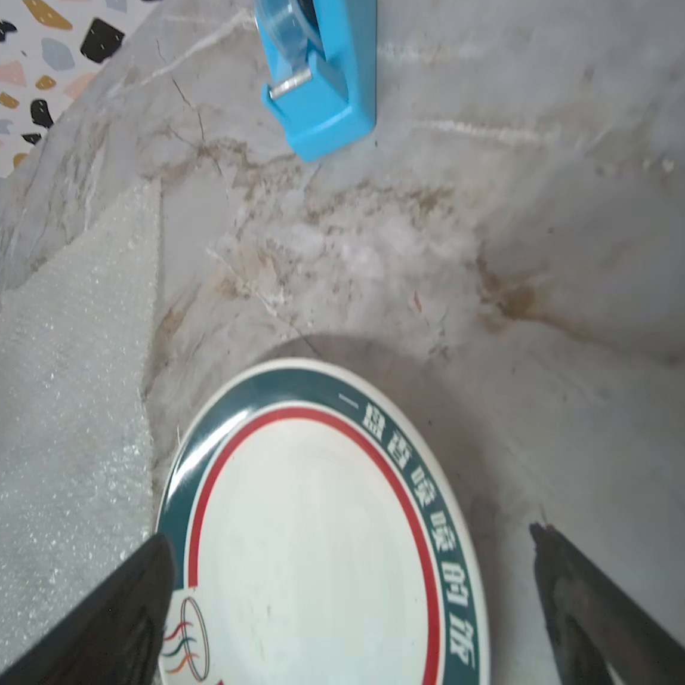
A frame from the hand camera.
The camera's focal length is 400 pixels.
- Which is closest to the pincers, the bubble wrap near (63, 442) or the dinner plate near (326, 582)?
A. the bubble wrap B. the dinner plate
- B.
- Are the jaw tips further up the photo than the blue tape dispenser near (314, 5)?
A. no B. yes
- A.
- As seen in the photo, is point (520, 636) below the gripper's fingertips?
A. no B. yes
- B.
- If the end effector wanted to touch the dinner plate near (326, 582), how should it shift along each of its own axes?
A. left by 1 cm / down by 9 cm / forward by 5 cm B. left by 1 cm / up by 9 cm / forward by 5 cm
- A.
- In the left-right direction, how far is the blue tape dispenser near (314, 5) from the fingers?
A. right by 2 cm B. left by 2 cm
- B.
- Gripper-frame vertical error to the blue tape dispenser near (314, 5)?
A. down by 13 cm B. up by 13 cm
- B.
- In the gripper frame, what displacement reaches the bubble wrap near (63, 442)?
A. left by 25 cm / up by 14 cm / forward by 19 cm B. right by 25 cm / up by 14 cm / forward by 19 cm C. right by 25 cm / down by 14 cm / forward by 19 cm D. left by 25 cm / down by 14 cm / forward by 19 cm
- D.
